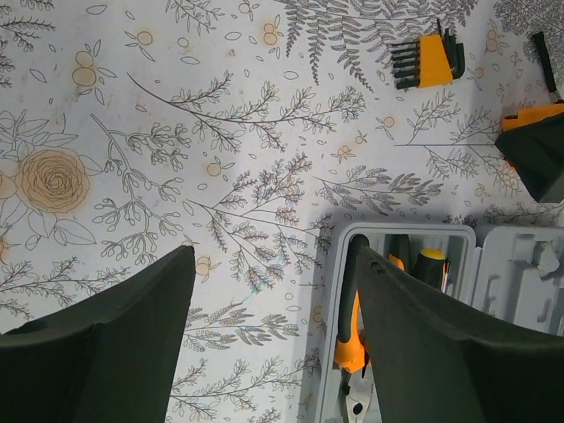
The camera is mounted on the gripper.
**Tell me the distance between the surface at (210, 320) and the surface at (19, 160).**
0.159 m

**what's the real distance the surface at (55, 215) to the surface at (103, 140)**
0.055 m

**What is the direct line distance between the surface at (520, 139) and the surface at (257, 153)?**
0.200 m

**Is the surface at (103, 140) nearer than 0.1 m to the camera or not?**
no

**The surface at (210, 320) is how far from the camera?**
0.280 m

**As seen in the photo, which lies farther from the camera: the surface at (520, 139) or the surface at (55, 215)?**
the surface at (520, 139)

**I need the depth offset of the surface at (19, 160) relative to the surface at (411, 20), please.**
-0.053 m

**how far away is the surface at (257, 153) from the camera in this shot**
0.266 m

